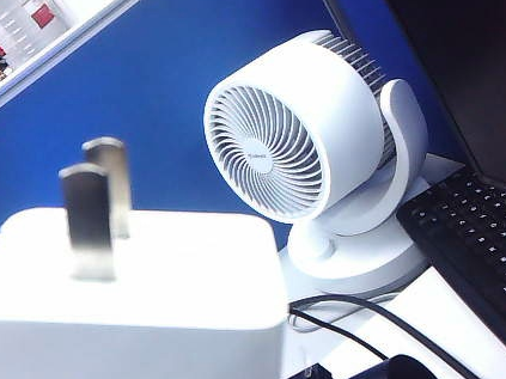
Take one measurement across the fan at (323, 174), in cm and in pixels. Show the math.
Physical size ~ 20.3 cm
Opposite edges: (264, 213), (420, 113)
Size in pixels = sqrt((420 - 264)**2 + (213 - 113)**2) = 185 px
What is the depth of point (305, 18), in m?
0.74
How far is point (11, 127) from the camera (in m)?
0.66
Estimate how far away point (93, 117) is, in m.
0.69
